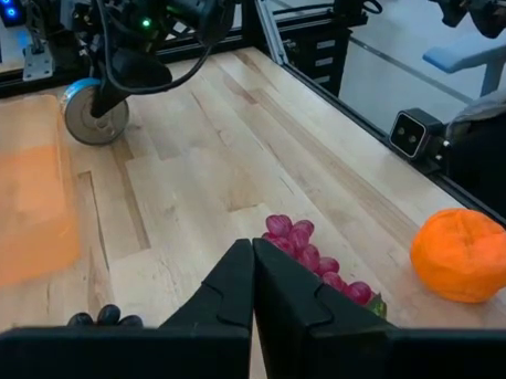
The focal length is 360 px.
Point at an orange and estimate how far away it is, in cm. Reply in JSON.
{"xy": [465, 255], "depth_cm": 26.8}
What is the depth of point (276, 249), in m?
0.10
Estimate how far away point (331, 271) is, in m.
0.28
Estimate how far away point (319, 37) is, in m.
0.78
